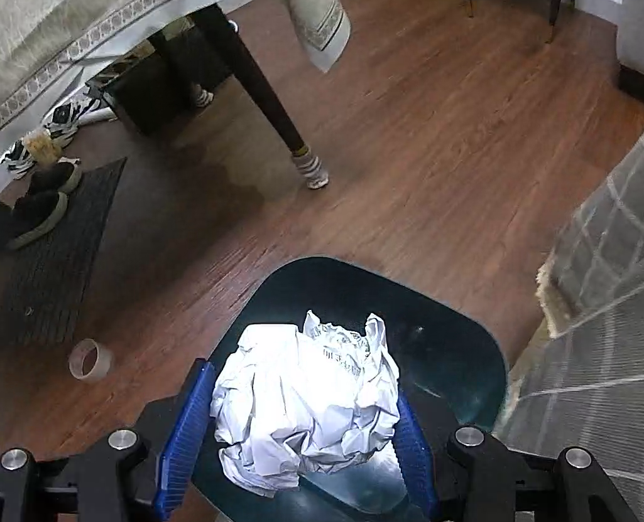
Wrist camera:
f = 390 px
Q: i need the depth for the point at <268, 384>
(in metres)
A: Around 0.100 m
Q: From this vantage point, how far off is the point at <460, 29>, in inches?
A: Around 40.0 in
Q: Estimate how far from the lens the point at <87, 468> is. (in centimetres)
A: Around 6.0 cm
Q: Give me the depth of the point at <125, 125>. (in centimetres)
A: Around 111.2 cm
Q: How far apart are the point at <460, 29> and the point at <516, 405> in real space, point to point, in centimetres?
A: Around 120.6 cm
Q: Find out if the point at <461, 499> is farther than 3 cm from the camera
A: Yes
